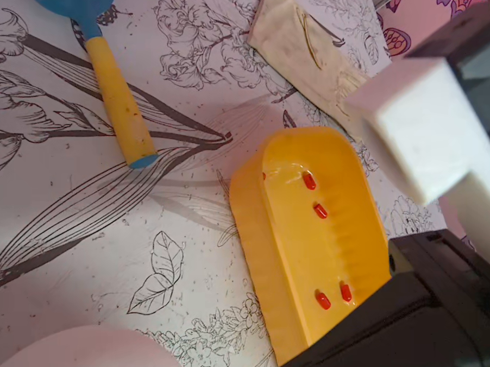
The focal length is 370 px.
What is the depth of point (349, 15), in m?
0.657
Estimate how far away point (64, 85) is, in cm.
28.8
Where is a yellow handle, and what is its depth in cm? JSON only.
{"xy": [124, 113], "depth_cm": 29.0}
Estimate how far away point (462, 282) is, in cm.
12.6
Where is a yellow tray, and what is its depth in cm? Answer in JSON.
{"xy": [308, 253], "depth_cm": 41.4}
